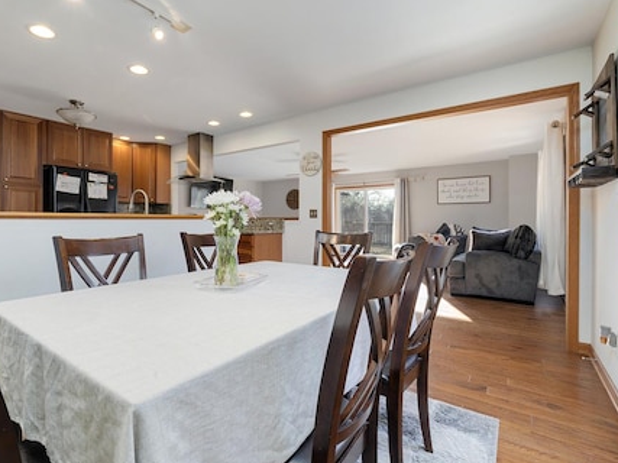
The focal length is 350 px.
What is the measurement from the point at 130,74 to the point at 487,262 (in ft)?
15.1

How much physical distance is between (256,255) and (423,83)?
279cm

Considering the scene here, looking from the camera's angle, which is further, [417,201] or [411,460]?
[417,201]

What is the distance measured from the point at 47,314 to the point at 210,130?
426cm

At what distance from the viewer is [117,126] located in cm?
430

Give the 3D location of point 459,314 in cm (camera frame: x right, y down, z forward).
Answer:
(157, 89, 409)

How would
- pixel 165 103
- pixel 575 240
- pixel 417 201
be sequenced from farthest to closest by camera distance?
1. pixel 417 201
2. pixel 165 103
3. pixel 575 240

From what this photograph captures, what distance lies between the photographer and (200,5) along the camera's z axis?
6.48 feet

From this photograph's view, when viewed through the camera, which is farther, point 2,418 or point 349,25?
point 349,25

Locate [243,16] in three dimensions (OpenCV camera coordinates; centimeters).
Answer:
(-42, -134, 212)

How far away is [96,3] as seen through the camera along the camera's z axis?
1855 millimetres

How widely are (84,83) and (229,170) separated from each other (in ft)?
14.7

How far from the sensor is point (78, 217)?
6.41 ft

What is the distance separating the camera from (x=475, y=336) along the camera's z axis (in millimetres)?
3356

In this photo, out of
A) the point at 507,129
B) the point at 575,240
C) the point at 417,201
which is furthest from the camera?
the point at 417,201

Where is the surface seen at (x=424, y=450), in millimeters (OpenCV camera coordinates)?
(492, 974, 1673)

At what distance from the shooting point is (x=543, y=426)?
1.96 m

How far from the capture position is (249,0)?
6.49 ft

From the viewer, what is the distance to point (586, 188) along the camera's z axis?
294 centimetres

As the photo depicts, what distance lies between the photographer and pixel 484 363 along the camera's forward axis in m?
2.73

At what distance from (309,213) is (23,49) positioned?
2957 millimetres

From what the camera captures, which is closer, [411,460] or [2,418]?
[2,418]

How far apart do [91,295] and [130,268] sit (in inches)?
42.8
